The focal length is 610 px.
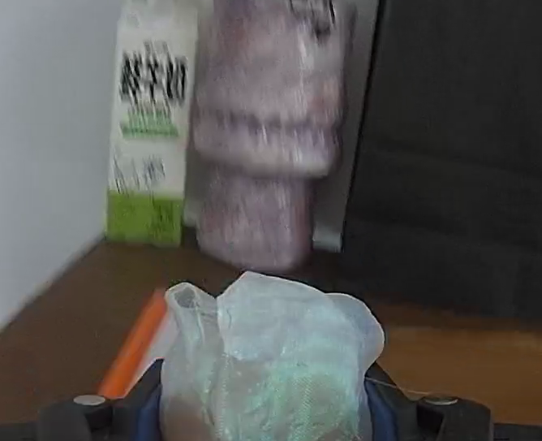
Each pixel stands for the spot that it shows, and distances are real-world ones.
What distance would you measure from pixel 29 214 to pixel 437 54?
50.4cm

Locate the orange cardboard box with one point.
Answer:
(131, 356)

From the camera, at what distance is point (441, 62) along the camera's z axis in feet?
1.546

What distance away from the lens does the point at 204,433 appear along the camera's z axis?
120 millimetres

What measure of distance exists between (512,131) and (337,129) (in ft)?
0.495

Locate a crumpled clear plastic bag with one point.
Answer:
(268, 396)

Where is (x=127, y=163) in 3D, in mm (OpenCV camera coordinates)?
(-131, -52, 546)

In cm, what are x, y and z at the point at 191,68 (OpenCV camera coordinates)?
(-7.0, -13.4, 52.3)

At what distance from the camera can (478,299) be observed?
20.33 inches

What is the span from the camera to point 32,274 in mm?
728

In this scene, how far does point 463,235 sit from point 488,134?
0.292 ft

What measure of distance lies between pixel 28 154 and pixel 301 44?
376 mm

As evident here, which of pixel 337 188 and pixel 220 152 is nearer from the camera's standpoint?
pixel 220 152

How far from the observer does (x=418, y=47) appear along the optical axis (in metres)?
0.470

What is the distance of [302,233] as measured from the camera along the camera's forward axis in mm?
562

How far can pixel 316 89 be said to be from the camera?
490 millimetres

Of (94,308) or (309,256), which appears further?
(309,256)

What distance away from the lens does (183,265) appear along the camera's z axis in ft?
1.777

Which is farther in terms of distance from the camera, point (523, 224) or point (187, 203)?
point (187, 203)
